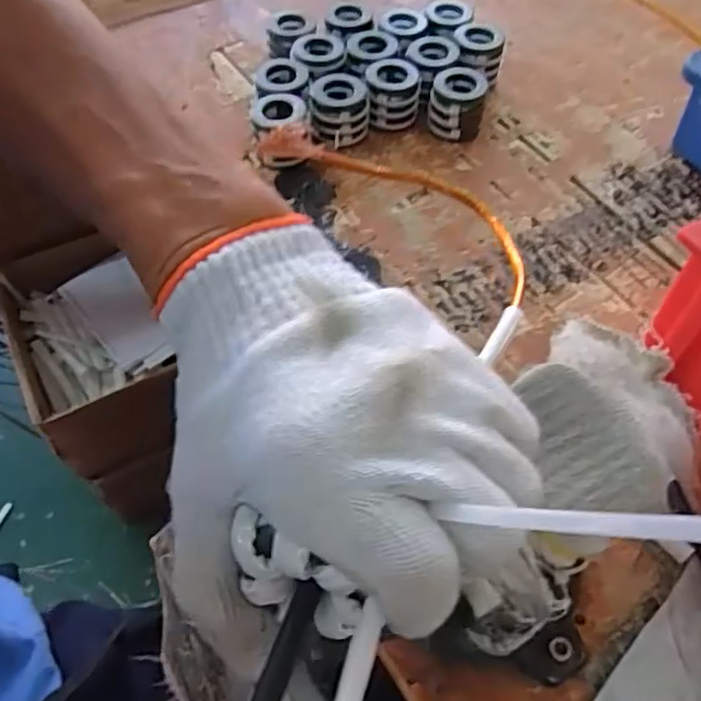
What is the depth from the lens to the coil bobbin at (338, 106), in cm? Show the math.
Edges: (338, 72), (338, 148)
Physical span parallel to the image plane: about 6.5 cm
Span in the image = 148 - 72 = 76 px
Focal length: about 660 px
Depth = focal length * physical span / span in the image = 660 * 6.5 / 76 = 56.4 cm
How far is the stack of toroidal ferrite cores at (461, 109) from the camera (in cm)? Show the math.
Edges: (457, 66), (457, 142)
Physical span parallel to the image plane: about 6.7 cm
Span in the image = 142 - 66 = 76 px
Depth = focal length * physical span / span in the image = 660 * 6.7 / 76 = 58.2 cm
